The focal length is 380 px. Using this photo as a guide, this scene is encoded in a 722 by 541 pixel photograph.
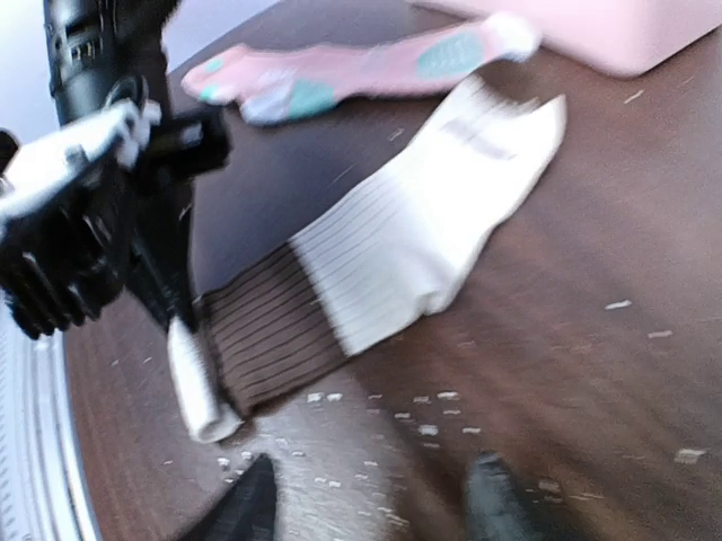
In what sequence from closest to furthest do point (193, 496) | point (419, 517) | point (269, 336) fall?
point (193, 496), point (419, 517), point (269, 336)

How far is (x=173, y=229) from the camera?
149mm

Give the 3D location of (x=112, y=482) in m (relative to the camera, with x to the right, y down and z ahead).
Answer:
(-0.142, 0.120, 0.158)

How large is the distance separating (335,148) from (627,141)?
178 mm

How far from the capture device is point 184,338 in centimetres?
17.1

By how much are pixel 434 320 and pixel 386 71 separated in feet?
0.638

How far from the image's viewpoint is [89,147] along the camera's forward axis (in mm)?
79

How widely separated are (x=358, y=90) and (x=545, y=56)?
14.1 centimetres

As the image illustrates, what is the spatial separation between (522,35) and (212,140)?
209mm

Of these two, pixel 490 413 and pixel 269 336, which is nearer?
pixel 490 413

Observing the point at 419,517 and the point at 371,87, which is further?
the point at 371,87

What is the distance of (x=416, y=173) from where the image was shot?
0.644 feet

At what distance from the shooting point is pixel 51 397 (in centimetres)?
20.9

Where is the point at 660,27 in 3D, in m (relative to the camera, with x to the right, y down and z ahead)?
(0.191, -0.157, 0.163)

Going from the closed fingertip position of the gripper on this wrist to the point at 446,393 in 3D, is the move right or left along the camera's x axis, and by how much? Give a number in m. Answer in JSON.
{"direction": "right", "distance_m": 0.028}

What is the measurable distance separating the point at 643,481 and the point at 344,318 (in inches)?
5.47

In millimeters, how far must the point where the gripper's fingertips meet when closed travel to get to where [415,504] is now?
42

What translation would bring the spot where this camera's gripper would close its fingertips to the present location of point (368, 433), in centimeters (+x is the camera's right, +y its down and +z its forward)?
(-0.1, 0.9, 4.6)

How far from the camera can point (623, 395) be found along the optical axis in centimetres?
11.3

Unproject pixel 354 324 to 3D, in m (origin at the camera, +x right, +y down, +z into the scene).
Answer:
(-0.005, 0.024, 0.165)

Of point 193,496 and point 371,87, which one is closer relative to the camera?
point 193,496

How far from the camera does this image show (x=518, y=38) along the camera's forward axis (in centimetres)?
21.0

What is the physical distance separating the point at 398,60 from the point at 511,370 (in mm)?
235

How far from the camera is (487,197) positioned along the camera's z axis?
17.5 centimetres

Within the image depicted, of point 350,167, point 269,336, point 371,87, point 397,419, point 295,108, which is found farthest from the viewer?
point 295,108

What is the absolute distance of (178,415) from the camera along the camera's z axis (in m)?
0.168

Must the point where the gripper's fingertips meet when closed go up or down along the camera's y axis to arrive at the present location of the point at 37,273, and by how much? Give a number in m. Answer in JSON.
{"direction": "up", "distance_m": 0.053}
